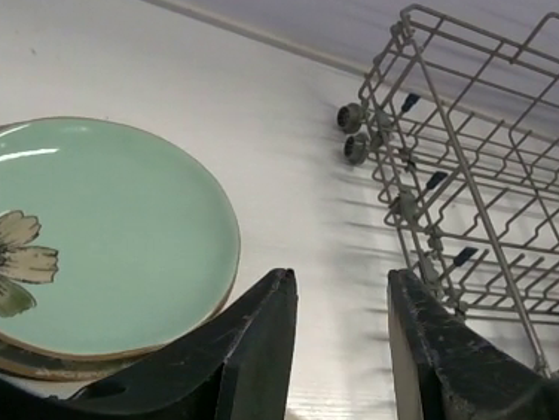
1. Tell me how much farther the gripper must advance to line up with the mint green plate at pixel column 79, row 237. A rough figure will do.
6 inches.
2. Is the mint green plate left or right of the robot hand?
Left.
